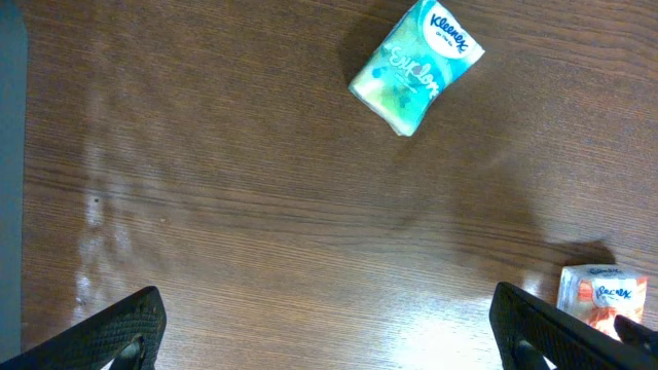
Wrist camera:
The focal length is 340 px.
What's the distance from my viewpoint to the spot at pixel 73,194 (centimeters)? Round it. Roughly 25 centimeters.
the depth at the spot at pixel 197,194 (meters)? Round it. Around 0.26 meters.
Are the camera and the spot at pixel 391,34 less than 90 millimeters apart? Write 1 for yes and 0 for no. 0
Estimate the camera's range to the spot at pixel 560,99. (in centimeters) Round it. 25 centimeters.
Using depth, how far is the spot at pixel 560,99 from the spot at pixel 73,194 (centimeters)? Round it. Roughly 38 centimeters.
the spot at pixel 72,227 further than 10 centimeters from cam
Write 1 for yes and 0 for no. 1
